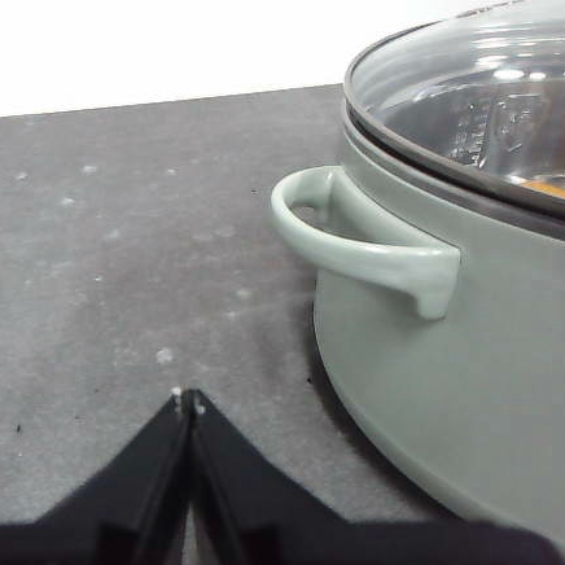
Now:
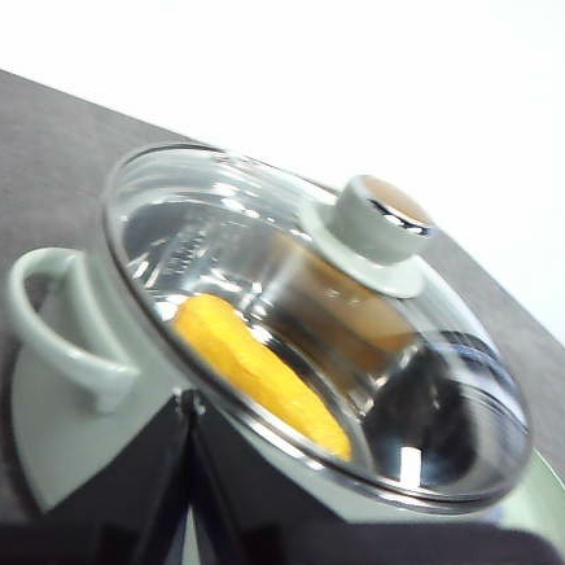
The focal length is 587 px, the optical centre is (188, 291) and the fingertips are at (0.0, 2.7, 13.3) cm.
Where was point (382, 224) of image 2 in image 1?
out of view
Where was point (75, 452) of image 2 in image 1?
[415, 381]
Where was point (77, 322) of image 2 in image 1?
[360, 228]
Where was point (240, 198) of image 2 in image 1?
[515, 65]
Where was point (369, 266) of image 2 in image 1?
out of view
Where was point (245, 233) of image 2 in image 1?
[537, 104]
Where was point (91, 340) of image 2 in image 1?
[384, 237]
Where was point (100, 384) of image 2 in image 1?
[414, 278]
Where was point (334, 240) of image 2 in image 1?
out of view
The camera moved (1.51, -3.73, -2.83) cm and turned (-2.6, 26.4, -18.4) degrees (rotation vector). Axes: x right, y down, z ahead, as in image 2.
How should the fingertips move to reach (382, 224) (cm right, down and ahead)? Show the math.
Same point in image 1: out of view, so can't triangulate
Depth ~ 25.3 cm
Right of the camera = (x - centre x) * depth / focal length = (382 - 188) * 25.3 / 587 = 8.4 cm
Down from the camera = (y - centre y) * depth / focal length = (224 - 291) * 25.3 / 587 = -2.9 cm
From the fingertips = (right, down, depth) - fingertips = (8.4, -2.9, 25.3) - (0.0, 2.7, 13.3) = (8.4, -5.6, 12.0) cm
Would the fingertips close on that exact spot? no
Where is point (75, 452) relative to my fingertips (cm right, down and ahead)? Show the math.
Same point in image 1: (415, 381)
Lens distortion: small
With the camera's turn undone = (415, 381) rotated by (2.6, -26.4, 18.4) degrees = (105, 371)
Parallax in y = 371 - 452 = -81 px
Pixels from centre = 371 - 291 = 80 px
Depth = (focal length * move down - pixels from centre * move ahead) / parallax = (587 * (-3.73) - 80 * (-2.83)) / (-81) = (-2189.51 - (-226.4)) / (-81) = -1963.11 / (-81) = 24.2 cm
Right of the camera = (x - centre x) * depth / focal length = (75 - 188) * 24.2 / 587 = -4.7 cm
Down from the camera = (y - centre y) * depth / focal length = (452 - 291) * 24.2 / 587 = 6.6 cm
From the fingertips = (right, down, depth) - fingertips = (-4.7, 6.6, 24.2) - (0.0, 2.7, 13.3) = (-4.7, 3.9, 10.9) cm
Would the fingertips close on that exact spot? no
